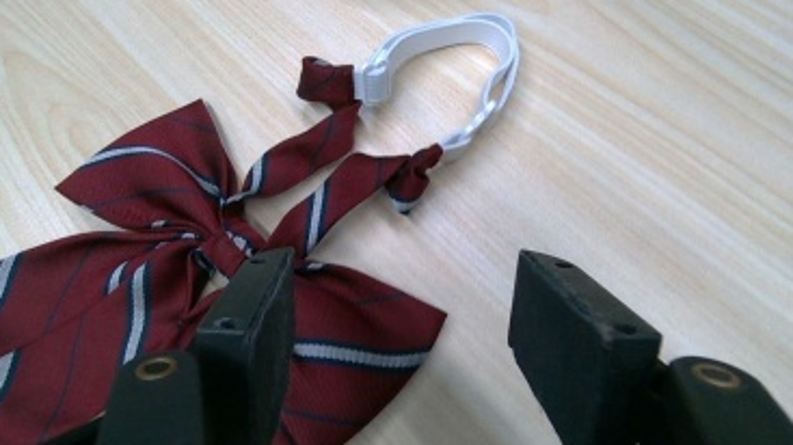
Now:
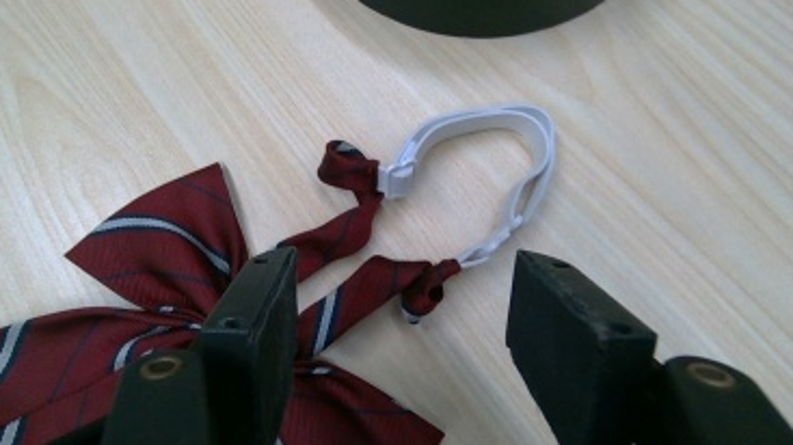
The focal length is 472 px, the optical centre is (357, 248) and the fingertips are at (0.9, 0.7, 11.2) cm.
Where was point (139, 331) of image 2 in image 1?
[132, 251]
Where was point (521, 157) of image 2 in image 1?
[488, 65]
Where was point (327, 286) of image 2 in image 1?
[313, 185]
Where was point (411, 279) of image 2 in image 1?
[394, 171]
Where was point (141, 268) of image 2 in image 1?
[131, 191]
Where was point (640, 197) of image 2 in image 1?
[606, 85]
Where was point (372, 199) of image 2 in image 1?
[350, 109]
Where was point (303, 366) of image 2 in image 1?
[298, 264]
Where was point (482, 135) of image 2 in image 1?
[449, 50]
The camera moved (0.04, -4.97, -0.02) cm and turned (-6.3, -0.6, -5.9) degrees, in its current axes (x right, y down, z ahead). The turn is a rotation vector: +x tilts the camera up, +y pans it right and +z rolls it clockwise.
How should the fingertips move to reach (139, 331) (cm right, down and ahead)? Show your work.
Match in image 1: (132, 251)
Lens distortion: small
Without the rotation = (132, 251) rotated by (6.3, 0.6, 5.9) degrees = (140, 176)
Shift in y = 176 − 331 = -155 px
Pixels from centre = 176 − 248 = -72 px
Depth = (focal length × move down − pixels from centre × move ahead) / shift = (472 × (-4.97) − (-72) × (-0.02)) / (-155) = (-2345.84 − 1.44) / (-155) = -2347.28 / (-155) = 15.1 cm
Right of the camera = (x − centre x) × depth / focal length = (139 − 357) × 15.1 / 472 = -7.0 cm
Down from the camera = (y − centre y) × depth / focal length = (331 − 248) × 15.1 / 472 = 2.7 cm
From the fingertips = (right, down, depth) − fingertips = (-7.0, 2.7, 15.1) − (0.9, 0.7, 11.2) = (-7.9, 2.0, 3.9) cm
Would closing now pinch that exact spot? no
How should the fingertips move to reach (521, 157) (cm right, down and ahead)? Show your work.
Match in image 1: (488, 65)
Lens distortion: small
Without the rotation = (488, 65) rotated by (6.3, 0.6, 5.9) degrees = (522, 18)
Shift in y = 18 − 157 = -139 px
Pixels from centre = 18 − 248 = -230 px
Depth = (focal length × move down − pixels from centre × move ahead) / shift = (472 × (-4.97) − (-230) × (-0.02)) / (-139) = (-2345.84 − 4.6) / (-139) = -2350.44 / (-139) = 16.9 cm
Right of the camera = (x − centre x) × depth / focal length = (521 − 357) × 16.9 / 472 = 5.9 cm
Down from the camera = (y − centre y) × depth / focal length = (157 − 248) × 16.9 / 472 = -3.3 cm
From the fingertips = (right, down, depth) − fingertips = (5.9, -3.3, 16.9) − (0.9, 0.7, 11.2) = (5.0, -4.0, 5.7) cm
Would closing now pinch that exact spot? no
